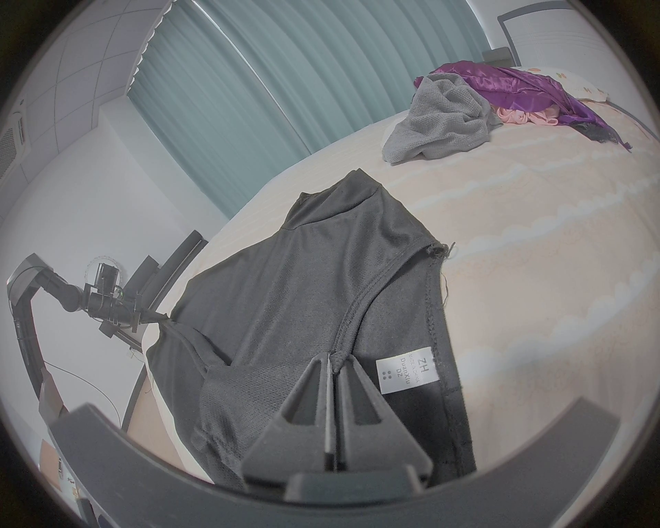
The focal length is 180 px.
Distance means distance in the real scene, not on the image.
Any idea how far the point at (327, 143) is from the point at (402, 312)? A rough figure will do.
159 cm
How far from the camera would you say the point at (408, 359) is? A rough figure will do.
9 cm
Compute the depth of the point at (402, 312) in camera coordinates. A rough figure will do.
11 cm
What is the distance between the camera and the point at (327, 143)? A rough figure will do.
131 cm
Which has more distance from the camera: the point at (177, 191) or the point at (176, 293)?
the point at (177, 191)
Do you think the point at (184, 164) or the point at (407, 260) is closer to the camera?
the point at (407, 260)
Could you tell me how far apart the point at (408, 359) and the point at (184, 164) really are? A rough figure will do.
282 cm
